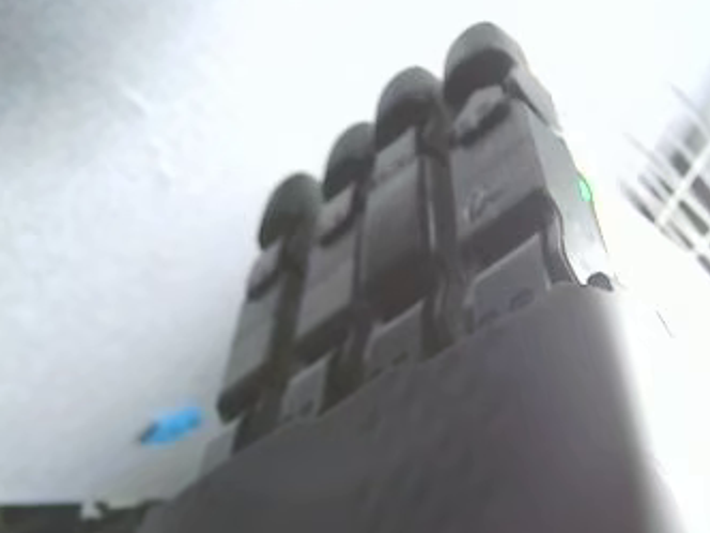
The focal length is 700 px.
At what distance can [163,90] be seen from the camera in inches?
9.28

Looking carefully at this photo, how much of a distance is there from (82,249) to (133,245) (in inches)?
0.99

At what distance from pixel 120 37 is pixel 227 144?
78 mm

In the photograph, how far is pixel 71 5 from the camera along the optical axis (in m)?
0.19

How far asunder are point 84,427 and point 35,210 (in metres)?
0.27

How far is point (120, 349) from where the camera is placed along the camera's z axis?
39.3cm

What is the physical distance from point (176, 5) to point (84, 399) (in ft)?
0.96

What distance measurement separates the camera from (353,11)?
0.848 feet

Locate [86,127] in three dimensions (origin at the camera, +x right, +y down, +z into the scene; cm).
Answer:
(-8.9, -4.6, 22.9)

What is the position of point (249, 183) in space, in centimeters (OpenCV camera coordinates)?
(-4.7, -3.7, 31.2)

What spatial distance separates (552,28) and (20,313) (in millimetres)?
281

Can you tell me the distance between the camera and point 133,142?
0.814 feet

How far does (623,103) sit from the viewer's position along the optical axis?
0.49 meters

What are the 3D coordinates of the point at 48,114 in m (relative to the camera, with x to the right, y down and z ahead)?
(-0.096, -0.048, 0.215)

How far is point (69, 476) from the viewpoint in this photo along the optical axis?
0.55 metres

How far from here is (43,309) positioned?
1.015 feet

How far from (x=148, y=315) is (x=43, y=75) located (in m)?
0.19

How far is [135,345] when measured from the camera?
0.40m
